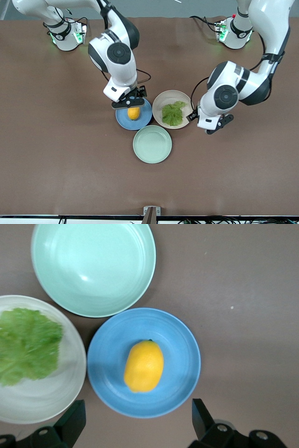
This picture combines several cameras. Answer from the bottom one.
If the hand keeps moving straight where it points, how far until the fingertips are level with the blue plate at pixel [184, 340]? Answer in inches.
Roughly 6.3 in.
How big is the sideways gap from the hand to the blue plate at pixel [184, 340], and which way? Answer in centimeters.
7.2 cm right.
